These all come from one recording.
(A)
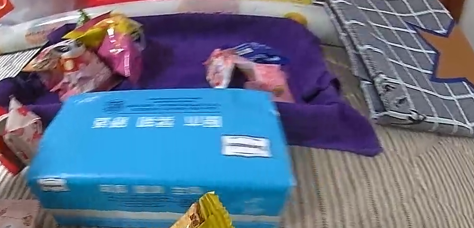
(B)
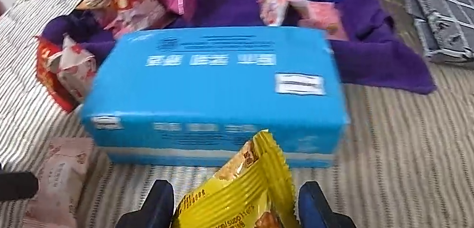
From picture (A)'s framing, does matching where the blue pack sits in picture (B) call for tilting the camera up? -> no
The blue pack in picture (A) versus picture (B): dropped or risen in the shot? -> dropped
